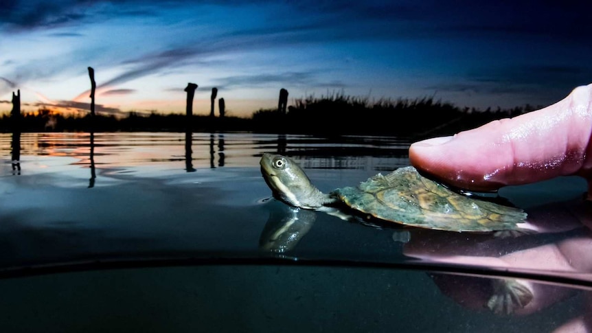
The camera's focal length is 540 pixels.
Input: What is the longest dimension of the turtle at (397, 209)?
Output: 7.5 cm end to end.
